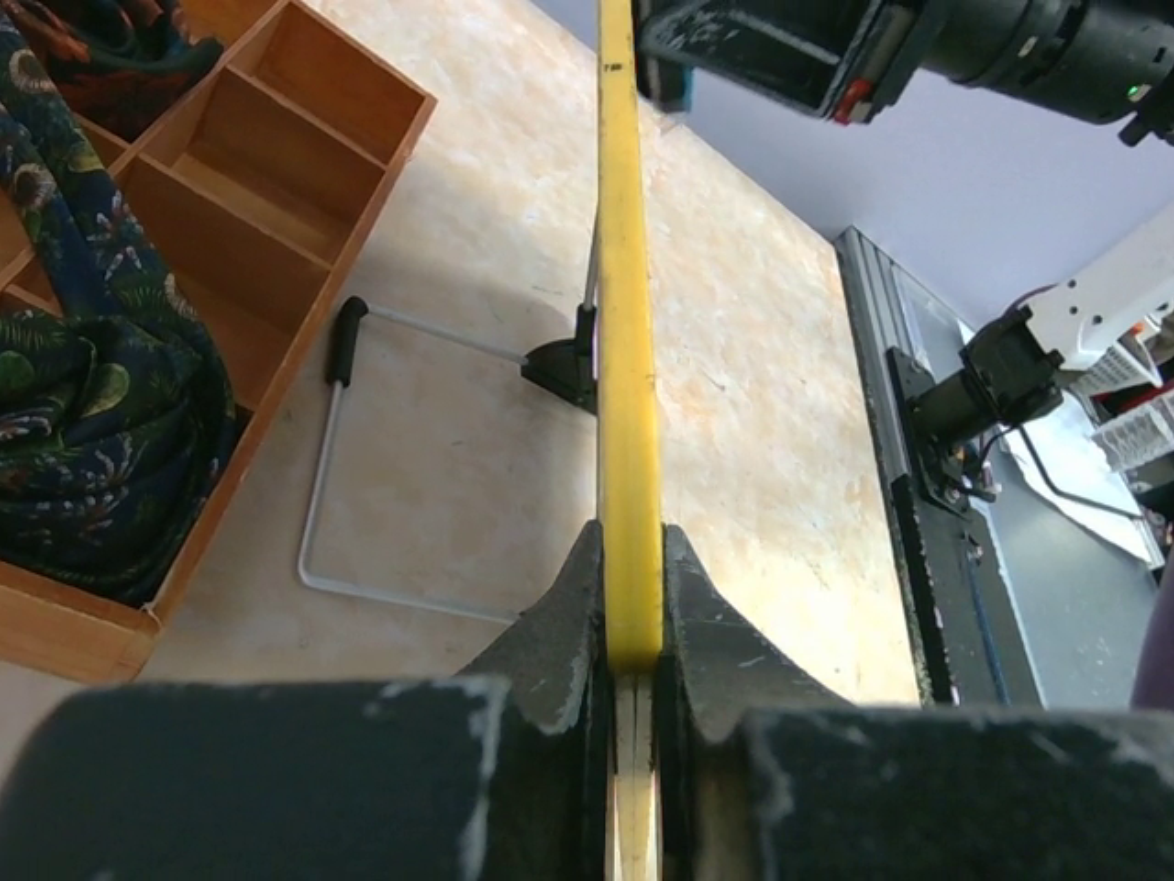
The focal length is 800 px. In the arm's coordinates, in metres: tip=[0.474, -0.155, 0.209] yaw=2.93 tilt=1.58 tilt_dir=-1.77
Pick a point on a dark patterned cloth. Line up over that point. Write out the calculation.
Dark patterned cloth: at (107, 63)
Where the gripper would land: (323, 806)
Gap right in the image ~ -0.161 m
Gap up in the image ~ 0.208 m
Image right, in the arm's axes = (cos(yaw), sin(yaw)) = (cos(2.93), sin(2.93)) = (-0.978, 0.210)
Image up, in the arm's axes = (-sin(yaw), cos(yaw)) = (-0.210, -0.978)
Move = gap right * image right + gap up * image up = -0.161 * (-0.978, 0.210) + 0.208 * (-0.210, -0.978) = (0.114, -0.237) m
Target = tip + move = (0.474, -0.155) + (0.114, -0.237) = (0.588, -0.392) m
Distance to move = sqrt(0.114**2 + (-0.237)**2) = 0.263 m
Lined up to begin with (within 0.02 m)? 0.263 >= 0.02, so no
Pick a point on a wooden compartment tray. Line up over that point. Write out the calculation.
Wooden compartment tray: at (259, 173)
Where the gripper would land: (323, 806)
Gap right in the image ~ -0.112 m
Gap up in the image ~ 0.283 m
Image right, in the arm's axes = (cos(yaw), sin(yaw)) = (cos(2.93), sin(2.93)) = (-0.978, 0.210)
Image up, in the arm's axes = (-sin(yaw), cos(yaw)) = (-0.210, -0.978)
Move = gap right * image right + gap up * image up = -0.112 * (-0.978, 0.210) + 0.283 * (-0.210, -0.978) = (0.050, -0.300) m
Target = tip + move = (0.474, -0.155) + (0.050, -0.300) = (0.524, -0.455) m
Distance to move = sqrt(0.050**2 + (-0.300)**2) = 0.304 m
Lined up to begin with (within 0.02 m)? 0.304 >= 0.02, so no
